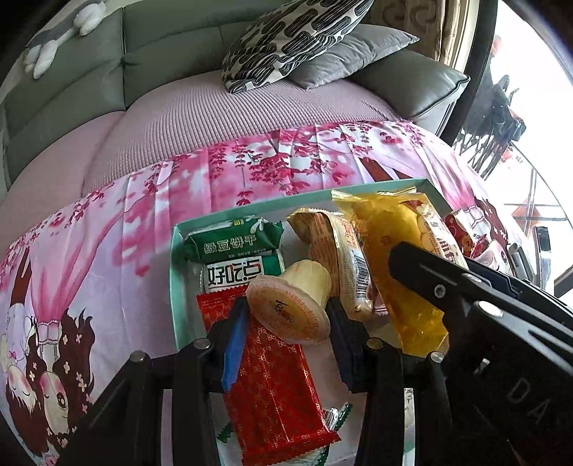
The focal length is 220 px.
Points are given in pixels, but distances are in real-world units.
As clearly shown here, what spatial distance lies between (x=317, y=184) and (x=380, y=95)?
43.7cm

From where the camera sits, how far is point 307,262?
12.2cm

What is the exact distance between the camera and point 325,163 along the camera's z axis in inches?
10.65

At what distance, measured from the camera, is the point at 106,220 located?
0.213 metres

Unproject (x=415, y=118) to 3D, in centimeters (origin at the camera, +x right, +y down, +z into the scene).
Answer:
(32.2, -31.6, 40.5)

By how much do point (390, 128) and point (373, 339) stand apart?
0.401m

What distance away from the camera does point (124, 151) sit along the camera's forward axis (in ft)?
0.989

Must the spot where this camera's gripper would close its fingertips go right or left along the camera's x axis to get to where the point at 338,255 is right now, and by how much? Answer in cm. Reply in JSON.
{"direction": "right", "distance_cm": 3.6}

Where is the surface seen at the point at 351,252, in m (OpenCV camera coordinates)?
(0.047, 0.004, 0.152)

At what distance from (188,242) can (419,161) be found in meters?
0.352

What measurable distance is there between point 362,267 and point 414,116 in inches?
19.26

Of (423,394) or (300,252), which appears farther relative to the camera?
(300,252)

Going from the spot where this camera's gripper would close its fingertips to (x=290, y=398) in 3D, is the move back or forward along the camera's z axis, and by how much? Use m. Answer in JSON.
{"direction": "back", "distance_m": 0.024}

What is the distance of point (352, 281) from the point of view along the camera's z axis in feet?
0.469

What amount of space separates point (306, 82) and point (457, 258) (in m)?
0.483

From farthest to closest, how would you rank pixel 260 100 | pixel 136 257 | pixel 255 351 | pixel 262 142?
pixel 260 100, pixel 262 142, pixel 136 257, pixel 255 351

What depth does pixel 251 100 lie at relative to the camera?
1.174 ft

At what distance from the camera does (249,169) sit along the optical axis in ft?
0.858

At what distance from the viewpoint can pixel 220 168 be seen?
25.9 cm

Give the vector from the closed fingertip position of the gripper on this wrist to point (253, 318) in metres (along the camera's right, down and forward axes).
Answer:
(-0.020, 0.010, 0.002)

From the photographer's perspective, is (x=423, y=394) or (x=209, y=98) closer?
(x=423, y=394)

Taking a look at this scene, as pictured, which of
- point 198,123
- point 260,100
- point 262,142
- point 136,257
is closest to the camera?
point 136,257

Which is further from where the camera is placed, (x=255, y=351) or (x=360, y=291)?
(x=360, y=291)

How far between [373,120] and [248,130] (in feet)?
0.880

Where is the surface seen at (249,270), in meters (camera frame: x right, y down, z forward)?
(-0.026, 0.017, 0.157)

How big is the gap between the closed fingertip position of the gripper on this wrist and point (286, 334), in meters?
0.020

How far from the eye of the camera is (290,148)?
28.7cm
